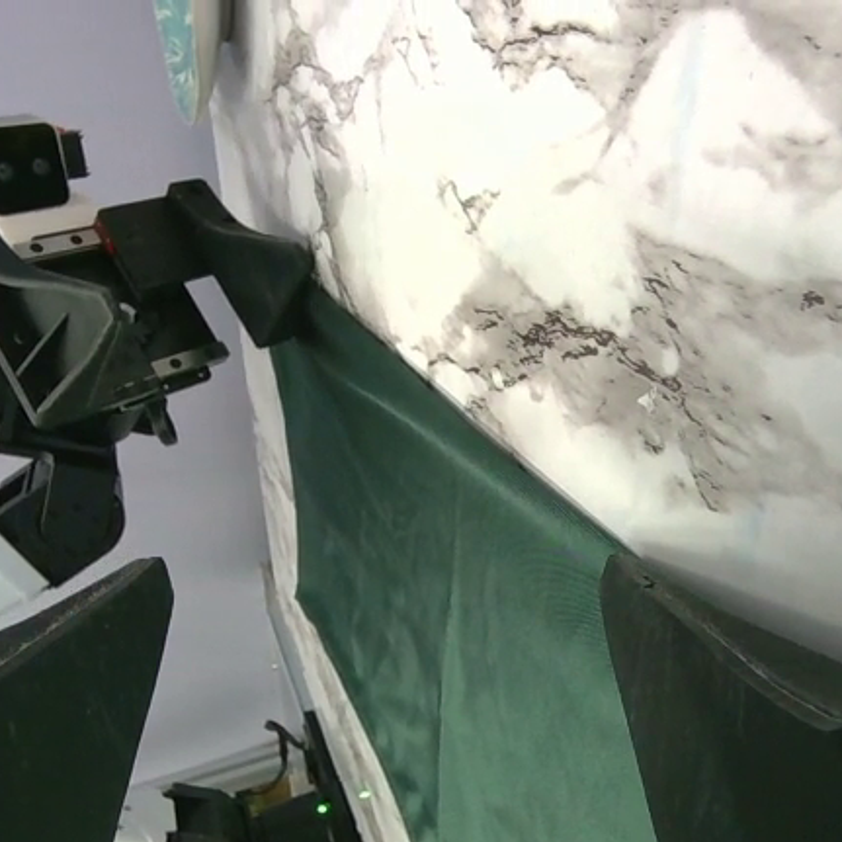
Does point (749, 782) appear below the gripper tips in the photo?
yes
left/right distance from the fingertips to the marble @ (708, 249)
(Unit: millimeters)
right 49 mm
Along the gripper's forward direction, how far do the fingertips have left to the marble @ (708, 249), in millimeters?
16 mm
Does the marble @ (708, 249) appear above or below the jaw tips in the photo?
above
